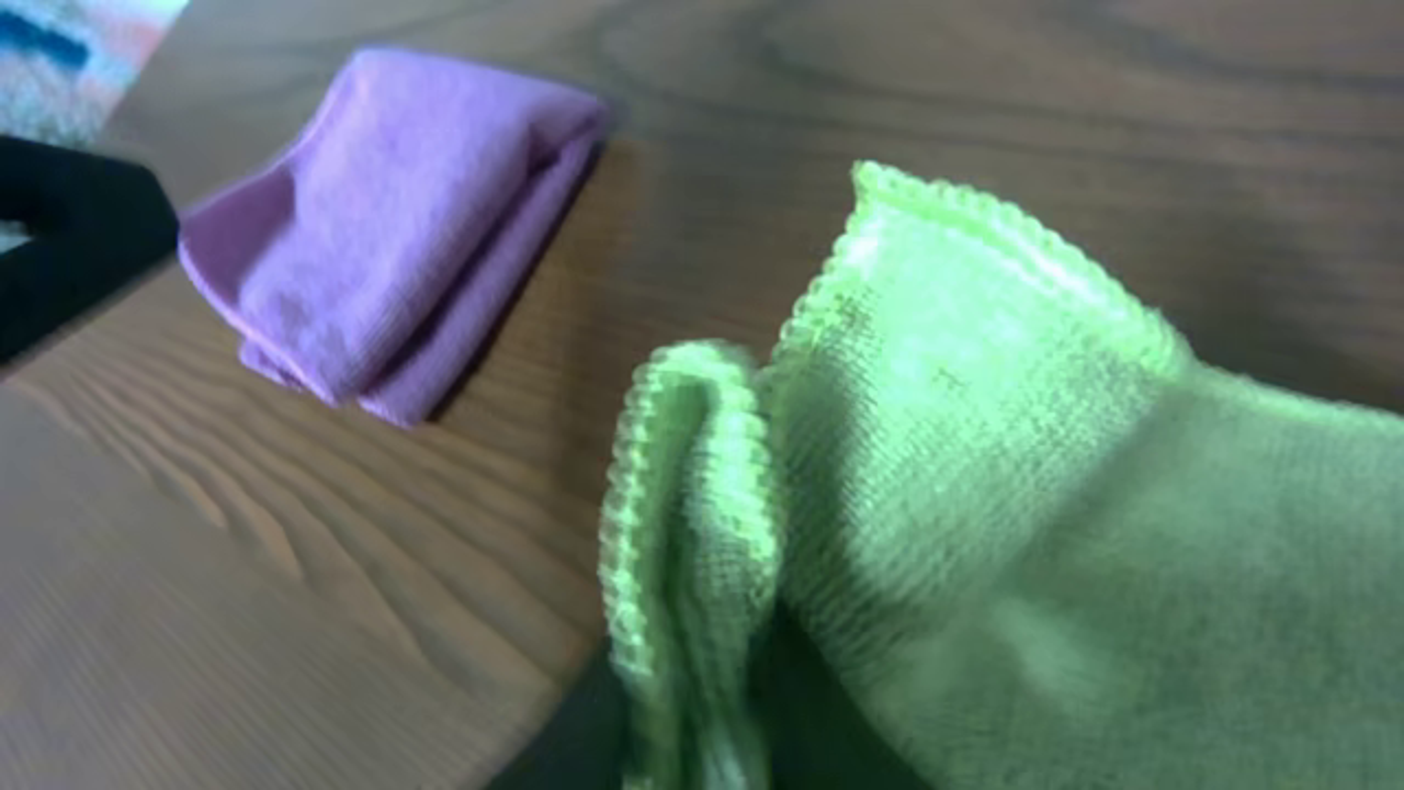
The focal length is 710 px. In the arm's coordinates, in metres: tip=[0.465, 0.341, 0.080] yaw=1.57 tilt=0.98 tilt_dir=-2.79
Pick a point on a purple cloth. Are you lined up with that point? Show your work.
Purple cloth: at (358, 253)
Spot straight below the gripper: (863, 695)
Gap right in the image ≈ -0.155 m
Gap up in the image ≈ 0.147 m
Image right, in the arm's axes = (cos(yaw), sin(yaw)) = (cos(1.57), sin(1.57)) = (0.001, 1.000)
Image up, in the arm's axes = (-sin(yaw), cos(yaw)) = (-1.000, 0.001)
Move = gap right × image right + gap up × image up = -0.155 × (0.001, 1.000) + 0.147 × (-1.000, 0.001) = (-0.147, -0.155) m
New position = tip + move = (0.465, 0.341) + (-0.147, -0.155) = (0.318, 0.186) m
Distance to move = √((-0.147)² + (-0.155)²) = 0.214 m
Lined up (within 0.02 m)? 0.214 ≥ 0.02, so no
